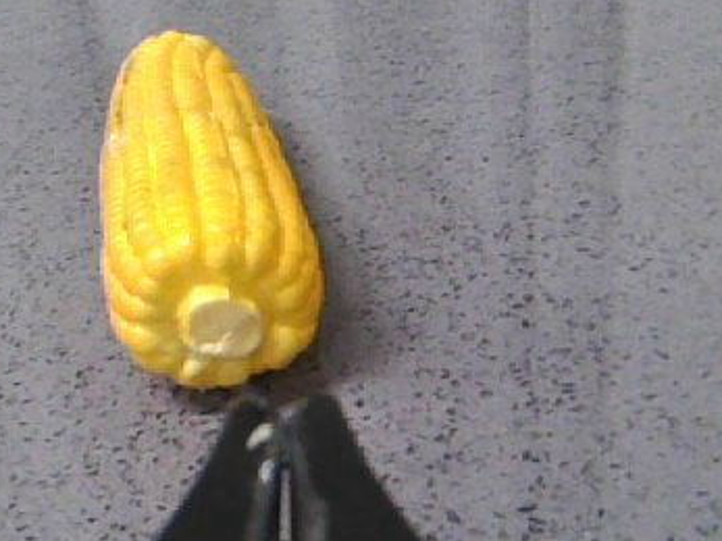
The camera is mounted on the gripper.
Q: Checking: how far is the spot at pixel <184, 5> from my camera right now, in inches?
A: About 19 in.
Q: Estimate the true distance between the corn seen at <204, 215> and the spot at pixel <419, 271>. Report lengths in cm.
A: About 8 cm.
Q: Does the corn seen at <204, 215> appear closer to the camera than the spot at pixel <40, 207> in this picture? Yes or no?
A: Yes.
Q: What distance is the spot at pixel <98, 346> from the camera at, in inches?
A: About 10 in.
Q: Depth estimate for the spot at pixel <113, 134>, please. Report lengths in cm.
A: About 27 cm.
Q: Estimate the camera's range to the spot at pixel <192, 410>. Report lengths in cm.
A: About 24 cm.
